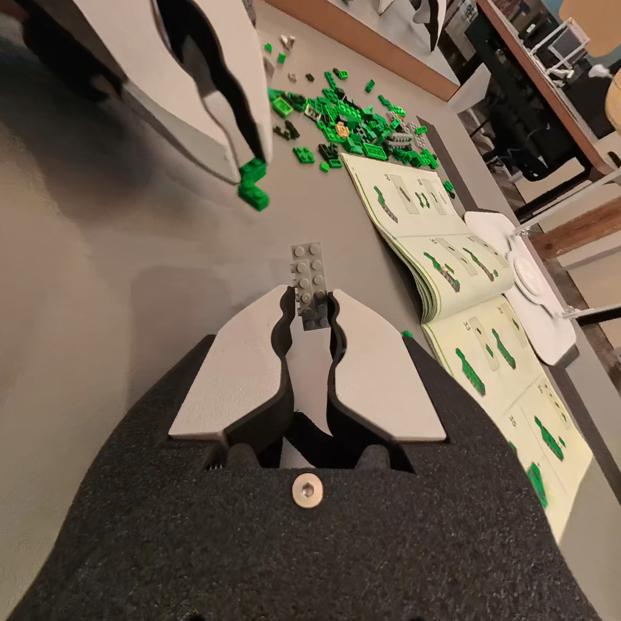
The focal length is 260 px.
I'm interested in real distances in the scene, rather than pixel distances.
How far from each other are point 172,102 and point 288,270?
10.4cm

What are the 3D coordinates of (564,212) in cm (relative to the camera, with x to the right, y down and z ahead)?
(274.4, -106.4, 281.4)

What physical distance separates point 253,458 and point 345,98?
380mm

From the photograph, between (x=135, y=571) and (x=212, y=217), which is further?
(x=212, y=217)

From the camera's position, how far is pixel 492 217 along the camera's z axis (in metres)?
0.409

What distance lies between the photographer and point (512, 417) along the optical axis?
0.802 ft

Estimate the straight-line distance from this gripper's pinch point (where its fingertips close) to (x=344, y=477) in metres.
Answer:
0.102

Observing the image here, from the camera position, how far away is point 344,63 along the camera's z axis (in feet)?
1.172

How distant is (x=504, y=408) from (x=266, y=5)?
0.515 metres

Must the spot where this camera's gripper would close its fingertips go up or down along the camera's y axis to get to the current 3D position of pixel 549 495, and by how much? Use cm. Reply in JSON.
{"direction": "down", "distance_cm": 17.2}

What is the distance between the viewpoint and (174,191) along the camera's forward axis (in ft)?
0.534

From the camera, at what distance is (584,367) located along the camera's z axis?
377 mm

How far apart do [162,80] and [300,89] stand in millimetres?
231

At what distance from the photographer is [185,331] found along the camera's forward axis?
137 millimetres

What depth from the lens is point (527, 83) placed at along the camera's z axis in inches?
51.06

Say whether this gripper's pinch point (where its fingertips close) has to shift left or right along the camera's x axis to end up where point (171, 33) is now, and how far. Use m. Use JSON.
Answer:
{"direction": "left", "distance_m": 0.069}

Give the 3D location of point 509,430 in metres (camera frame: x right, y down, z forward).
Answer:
(0.180, 0.108, 0.235)

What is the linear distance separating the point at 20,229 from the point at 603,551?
493 mm

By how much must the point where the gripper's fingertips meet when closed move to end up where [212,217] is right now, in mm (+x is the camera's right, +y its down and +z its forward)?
(-64, -51, 26)

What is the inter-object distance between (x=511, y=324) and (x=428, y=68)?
464mm

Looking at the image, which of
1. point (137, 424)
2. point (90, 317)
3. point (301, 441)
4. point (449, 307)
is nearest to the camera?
point (137, 424)

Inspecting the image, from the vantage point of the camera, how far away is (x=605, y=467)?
11.82 inches

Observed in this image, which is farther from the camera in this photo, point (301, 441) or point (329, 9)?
point (329, 9)

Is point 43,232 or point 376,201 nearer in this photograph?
point 43,232

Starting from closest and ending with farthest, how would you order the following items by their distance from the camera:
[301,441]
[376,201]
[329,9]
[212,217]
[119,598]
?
[119,598], [301,441], [212,217], [376,201], [329,9]

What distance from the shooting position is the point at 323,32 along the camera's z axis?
358 mm

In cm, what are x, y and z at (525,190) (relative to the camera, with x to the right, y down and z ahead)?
(255.4, -143.0, 310.1)
